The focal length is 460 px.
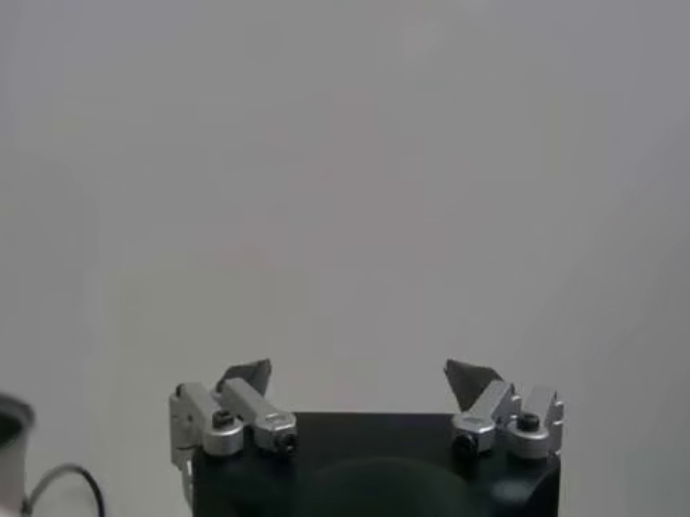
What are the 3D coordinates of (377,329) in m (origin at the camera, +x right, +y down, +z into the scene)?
(0.034, 0.075, 0.489)

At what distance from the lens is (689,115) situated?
44.6 centimetres

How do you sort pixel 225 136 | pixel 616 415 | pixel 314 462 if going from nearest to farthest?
pixel 314 462
pixel 616 415
pixel 225 136

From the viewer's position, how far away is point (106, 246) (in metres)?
0.56

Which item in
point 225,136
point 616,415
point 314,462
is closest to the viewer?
point 314,462

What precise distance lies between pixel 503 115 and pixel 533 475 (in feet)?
1.37

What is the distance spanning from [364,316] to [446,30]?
1.062ft

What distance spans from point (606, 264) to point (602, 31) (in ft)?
0.78

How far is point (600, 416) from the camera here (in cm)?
44.3

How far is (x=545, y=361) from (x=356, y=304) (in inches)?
7.79

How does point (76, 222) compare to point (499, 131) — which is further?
point (76, 222)

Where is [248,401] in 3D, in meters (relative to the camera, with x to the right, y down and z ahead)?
(-0.033, 0.049, 0.158)

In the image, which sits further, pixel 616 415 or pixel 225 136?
pixel 225 136

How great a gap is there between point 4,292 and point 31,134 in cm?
21.0

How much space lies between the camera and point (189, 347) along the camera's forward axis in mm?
531

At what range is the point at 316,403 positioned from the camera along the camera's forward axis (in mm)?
497

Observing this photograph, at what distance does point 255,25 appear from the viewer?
1.792ft

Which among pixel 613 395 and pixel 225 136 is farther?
pixel 225 136

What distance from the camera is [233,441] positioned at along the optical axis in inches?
5.54

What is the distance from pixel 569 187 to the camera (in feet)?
1.50

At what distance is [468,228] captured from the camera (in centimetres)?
47.4

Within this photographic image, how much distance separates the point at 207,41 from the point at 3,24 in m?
0.30

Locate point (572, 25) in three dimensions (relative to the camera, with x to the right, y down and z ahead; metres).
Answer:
(0.236, -0.241, 0.478)
